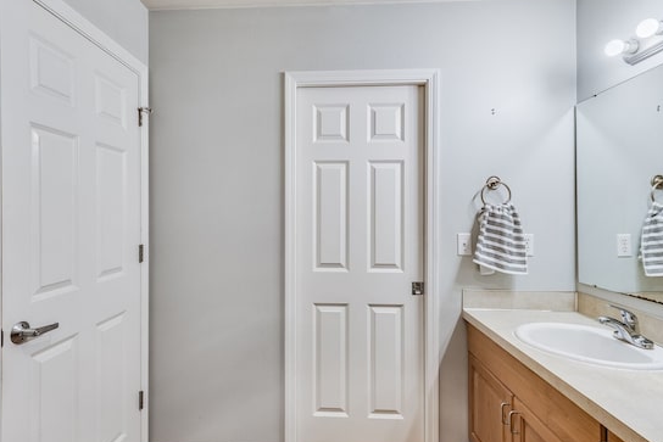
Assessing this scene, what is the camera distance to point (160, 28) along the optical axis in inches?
70.4

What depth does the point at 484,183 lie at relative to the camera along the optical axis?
1.82m

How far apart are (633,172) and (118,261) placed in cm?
225

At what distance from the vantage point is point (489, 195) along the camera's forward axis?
182 centimetres

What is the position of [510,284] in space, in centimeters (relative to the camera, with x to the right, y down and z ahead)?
(90, 32, 183)

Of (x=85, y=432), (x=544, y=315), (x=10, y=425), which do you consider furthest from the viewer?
(x=544, y=315)

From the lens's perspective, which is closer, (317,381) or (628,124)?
(628,124)

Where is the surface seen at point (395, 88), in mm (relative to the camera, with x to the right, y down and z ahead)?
(332, -698, 1824)

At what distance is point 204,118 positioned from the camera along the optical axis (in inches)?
71.3

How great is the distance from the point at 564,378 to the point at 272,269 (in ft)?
4.17

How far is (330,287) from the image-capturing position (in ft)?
6.13

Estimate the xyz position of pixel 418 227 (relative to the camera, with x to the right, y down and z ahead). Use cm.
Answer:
(45, 3, 185)

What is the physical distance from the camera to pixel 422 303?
1.86 metres

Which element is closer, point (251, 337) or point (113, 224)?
point (113, 224)

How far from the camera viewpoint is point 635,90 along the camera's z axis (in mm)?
1473

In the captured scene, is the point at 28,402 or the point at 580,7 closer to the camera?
the point at 28,402

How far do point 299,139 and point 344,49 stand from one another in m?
0.52

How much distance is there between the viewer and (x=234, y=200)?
1827mm

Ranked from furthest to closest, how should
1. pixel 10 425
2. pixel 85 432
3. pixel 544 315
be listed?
pixel 544 315, pixel 85 432, pixel 10 425

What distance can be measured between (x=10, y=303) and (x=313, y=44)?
5.45 ft

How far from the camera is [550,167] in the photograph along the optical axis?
5.95 feet

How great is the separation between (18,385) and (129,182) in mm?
900

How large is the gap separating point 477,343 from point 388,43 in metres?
1.56
